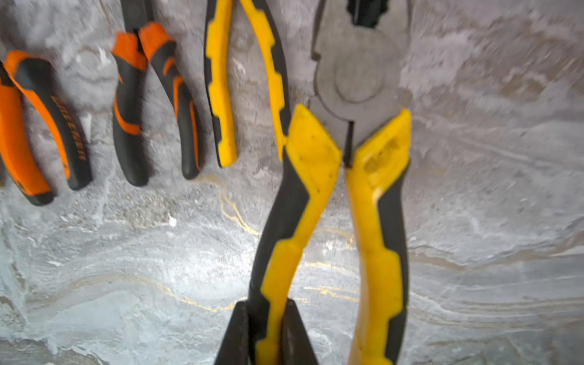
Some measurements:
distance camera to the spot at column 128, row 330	19.9 centimeters
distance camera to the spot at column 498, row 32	16.6 centimeters
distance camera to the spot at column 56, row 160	17.9 centimeters
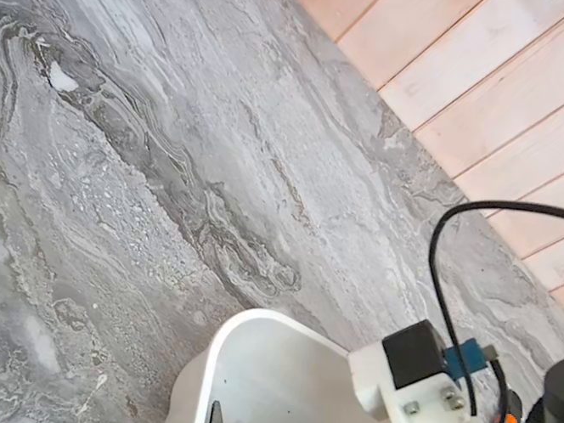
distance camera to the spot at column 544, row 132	67.5 centimeters
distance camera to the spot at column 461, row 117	68.8 centimeters
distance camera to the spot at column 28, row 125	36.4 centimeters
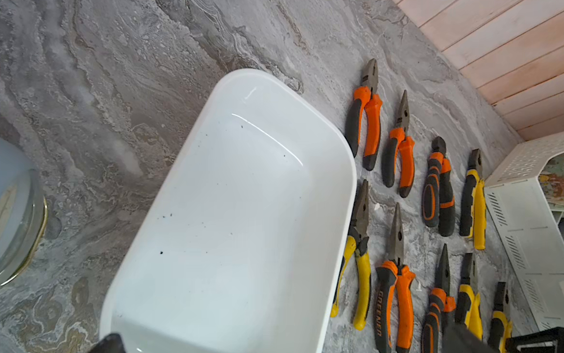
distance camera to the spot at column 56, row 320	22.6 centimeters
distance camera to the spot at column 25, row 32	24.8 centimeters
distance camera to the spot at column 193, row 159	29.8 centimeters
